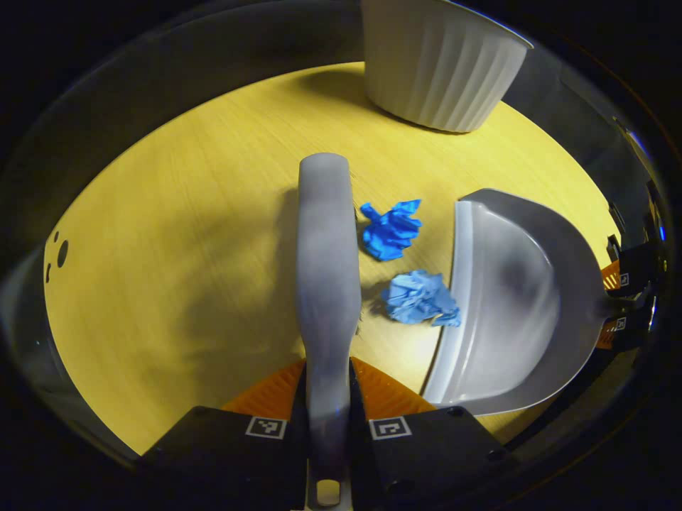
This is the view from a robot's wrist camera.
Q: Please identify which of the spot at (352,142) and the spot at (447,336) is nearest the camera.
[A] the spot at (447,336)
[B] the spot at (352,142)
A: A
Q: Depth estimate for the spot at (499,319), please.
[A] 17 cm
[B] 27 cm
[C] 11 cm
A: A
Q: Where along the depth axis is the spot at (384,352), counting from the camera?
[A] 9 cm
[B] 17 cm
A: B
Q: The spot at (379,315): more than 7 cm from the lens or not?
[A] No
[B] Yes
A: B
